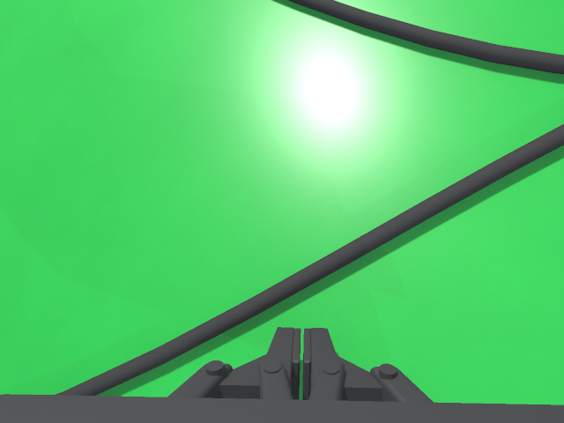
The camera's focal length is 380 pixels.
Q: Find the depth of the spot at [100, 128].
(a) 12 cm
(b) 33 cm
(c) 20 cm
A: (c)
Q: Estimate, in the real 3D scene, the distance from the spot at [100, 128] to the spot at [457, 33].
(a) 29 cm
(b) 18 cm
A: (b)
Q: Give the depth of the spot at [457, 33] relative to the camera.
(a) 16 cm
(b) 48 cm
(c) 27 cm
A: (a)
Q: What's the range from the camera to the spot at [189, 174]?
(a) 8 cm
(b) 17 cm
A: (b)
